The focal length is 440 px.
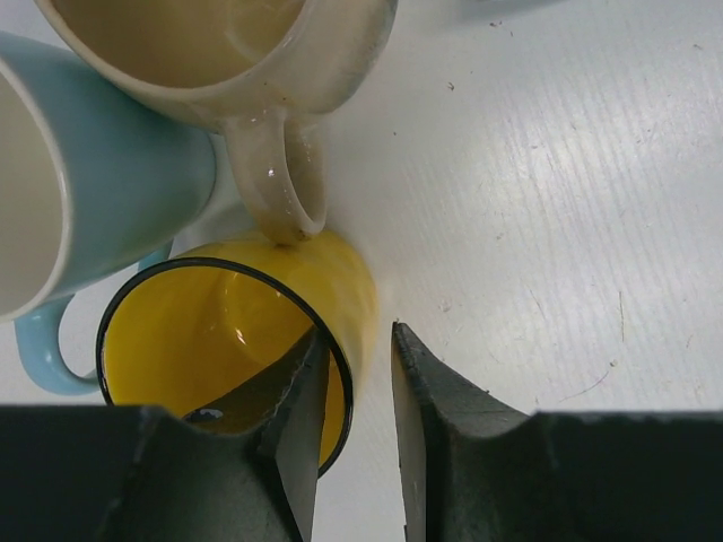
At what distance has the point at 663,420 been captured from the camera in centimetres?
3.4

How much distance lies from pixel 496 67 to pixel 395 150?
5.2 cm

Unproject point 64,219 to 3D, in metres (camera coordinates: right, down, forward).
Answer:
(-0.076, -0.014, 0.113)

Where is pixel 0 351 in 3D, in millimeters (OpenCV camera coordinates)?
(-218, 46, 265)

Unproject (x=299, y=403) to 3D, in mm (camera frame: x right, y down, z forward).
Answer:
(-12, 25, 85)

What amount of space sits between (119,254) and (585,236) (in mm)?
181

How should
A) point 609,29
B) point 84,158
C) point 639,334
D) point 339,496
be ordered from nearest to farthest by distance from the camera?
point 84,158 < point 609,29 < point 639,334 < point 339,496

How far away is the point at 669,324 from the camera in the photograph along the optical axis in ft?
0.638

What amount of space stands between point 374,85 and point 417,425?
0.153 metres

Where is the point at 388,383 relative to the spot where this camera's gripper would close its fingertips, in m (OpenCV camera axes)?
(0.013, 0.037, 0.077)

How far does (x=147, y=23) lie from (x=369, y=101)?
87 mm

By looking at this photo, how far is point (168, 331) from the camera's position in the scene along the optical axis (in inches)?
6.60

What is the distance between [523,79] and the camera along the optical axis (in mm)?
177

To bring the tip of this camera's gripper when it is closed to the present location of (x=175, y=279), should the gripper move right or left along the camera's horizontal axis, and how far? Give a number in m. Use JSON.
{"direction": "left", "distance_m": 0.068}

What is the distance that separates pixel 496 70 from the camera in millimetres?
177

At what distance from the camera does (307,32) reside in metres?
0.106

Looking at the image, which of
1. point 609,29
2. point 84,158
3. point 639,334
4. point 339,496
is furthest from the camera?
point 339,496

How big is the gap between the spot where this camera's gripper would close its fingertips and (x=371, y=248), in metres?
0.066

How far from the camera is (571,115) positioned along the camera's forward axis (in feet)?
0.582

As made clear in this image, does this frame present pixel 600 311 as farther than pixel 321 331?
Yes

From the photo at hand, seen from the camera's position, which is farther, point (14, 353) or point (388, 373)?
point (14, 353)

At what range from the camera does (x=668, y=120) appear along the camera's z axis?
0.172 meters

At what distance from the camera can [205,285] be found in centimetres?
18.6

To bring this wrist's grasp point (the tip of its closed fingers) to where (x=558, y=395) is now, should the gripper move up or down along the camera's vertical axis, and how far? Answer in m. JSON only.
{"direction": "down", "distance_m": 0.040}

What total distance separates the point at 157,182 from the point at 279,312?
8.3cm

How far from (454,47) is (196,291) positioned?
0.472ft

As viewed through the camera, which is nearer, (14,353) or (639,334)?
(639,334)
